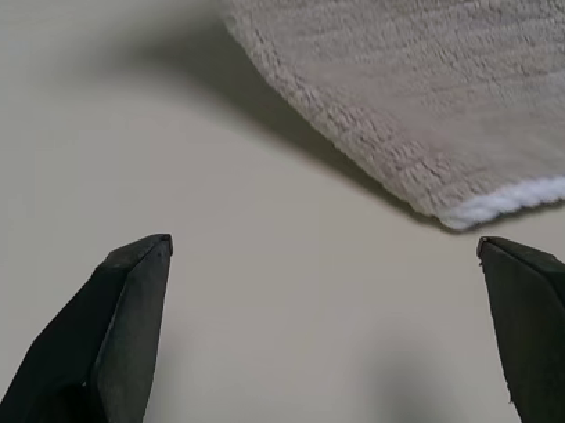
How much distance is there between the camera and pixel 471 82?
24.8cm

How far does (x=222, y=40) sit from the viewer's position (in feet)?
1.16

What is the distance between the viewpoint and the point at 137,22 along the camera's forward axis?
0.37 meters

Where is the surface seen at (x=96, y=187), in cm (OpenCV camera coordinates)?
(-8.4, -1.1, 24.4)

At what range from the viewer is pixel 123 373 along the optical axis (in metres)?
0.09

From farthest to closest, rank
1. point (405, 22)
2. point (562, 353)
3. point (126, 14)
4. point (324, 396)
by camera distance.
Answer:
point (126, 14) > point (405, 22) > point (324, 396) > point (562, 353)

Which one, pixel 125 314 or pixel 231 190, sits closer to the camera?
pixel 125 314

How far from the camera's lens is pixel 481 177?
23.4 cm

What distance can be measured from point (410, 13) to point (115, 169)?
150 millimetres

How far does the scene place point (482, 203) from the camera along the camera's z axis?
0.746 feet

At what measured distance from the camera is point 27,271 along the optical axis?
0.681 ft

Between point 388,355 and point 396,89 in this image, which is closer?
point 388,355

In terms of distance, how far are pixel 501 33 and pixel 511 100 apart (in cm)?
3.1

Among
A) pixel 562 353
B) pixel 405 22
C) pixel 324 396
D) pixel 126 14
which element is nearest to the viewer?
pixel 562 353

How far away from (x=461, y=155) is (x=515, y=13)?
0.07 meters

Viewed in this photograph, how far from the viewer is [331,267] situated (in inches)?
8.26

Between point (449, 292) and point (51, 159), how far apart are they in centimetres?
18.8

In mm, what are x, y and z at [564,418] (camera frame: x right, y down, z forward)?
(44, 32, 86)

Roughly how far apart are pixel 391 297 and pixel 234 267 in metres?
0.06

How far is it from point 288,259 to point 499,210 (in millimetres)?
92

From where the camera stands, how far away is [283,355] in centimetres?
18.2

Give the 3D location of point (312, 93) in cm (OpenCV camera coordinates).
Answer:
(1.3, -5.1, 23.4)

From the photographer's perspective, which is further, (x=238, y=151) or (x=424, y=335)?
(x=238, y=151)
